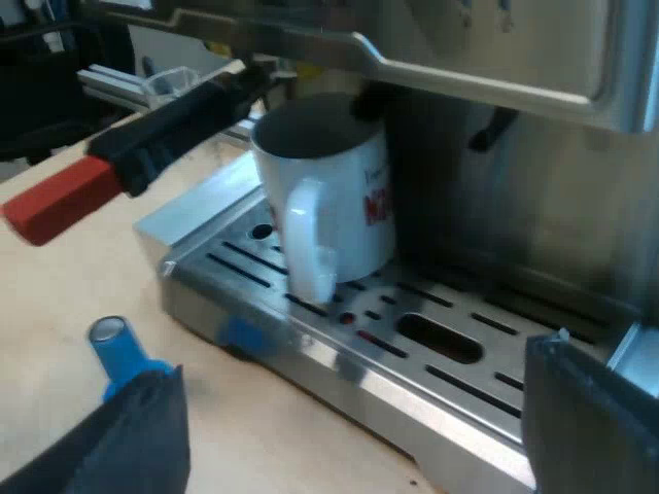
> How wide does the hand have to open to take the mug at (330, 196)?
Probably around 7.5 cm.
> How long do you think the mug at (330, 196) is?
Probably 12.0 cm.
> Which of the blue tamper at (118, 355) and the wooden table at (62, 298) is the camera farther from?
The wooden table is deeper.
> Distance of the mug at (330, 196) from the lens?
Approximately 36.0 cm.
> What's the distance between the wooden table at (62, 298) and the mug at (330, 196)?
Just about 28.9 cm.
